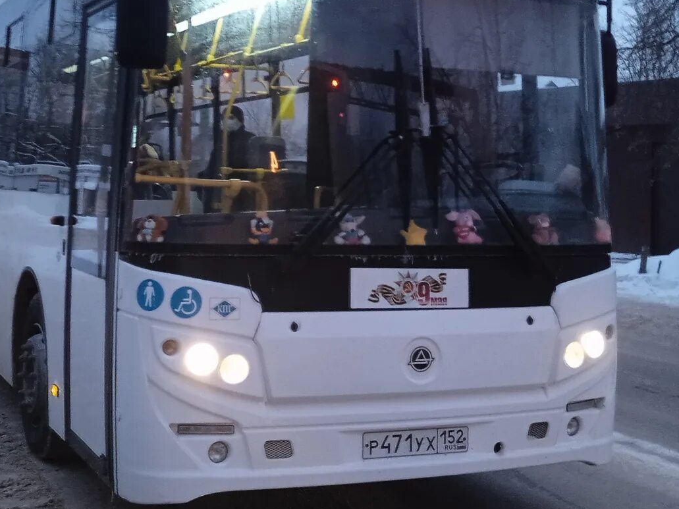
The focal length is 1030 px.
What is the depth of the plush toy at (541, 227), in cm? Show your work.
Edge pixels: (539, 213), (548, 245)
Physical span ≈ 15.4 cm
Span in pixels = √((548 − 539)² + (245 − 213)²) = 33 px
Distance = focal length × physical span / span in pixels = 1030 × 15.4 / 33 = 480.7 cm
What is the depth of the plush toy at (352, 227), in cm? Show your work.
Edge pixels: (333, 240), (371, 240)
Physical span ≈ 16.7 cm
Span in pixels = 371 − 333 = 38 px
Distance = focal length × physical span / span in pixels = 1030 × 16.7 / 38 = 452.7 cm
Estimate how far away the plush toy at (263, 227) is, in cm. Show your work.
Edge pixels: (263, 211), (263, 244)
Physical span ≈ 14.5 cm
Span in pixels = 244 − 211 = 33 px
Distance = focal length × physical span / span in pixels = 1030 × 14.5 / 33 = 452.6 cm
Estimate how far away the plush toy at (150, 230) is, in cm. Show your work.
Edge pixels: (133, 228), (167, 228)
Physical span ≈ 14.6 cm
Span in pixels = 167 − 133 = 34 px
Distance = focal length × physical span / span in pixels = 1030 × 14.6 / 34 = 442.3 cm
